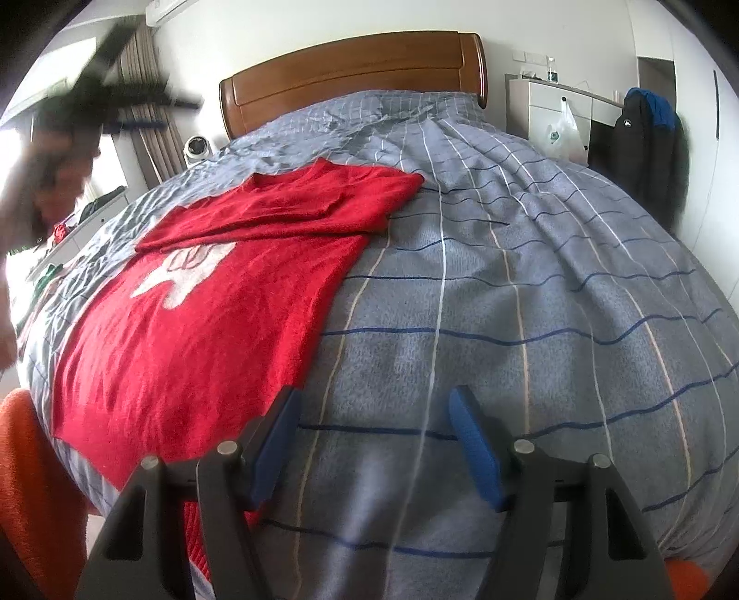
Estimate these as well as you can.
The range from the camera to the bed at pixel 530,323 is 14.0 cm.
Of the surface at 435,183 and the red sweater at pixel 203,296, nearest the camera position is the red sweater at pixel 203,296.
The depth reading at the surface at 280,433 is 8.7 cm.
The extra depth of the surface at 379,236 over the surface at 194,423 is 11.2 cm.
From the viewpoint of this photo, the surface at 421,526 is 8.5 cm away.
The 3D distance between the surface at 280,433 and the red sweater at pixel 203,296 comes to 15.1 cm.
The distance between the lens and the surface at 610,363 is 11.3 cm.
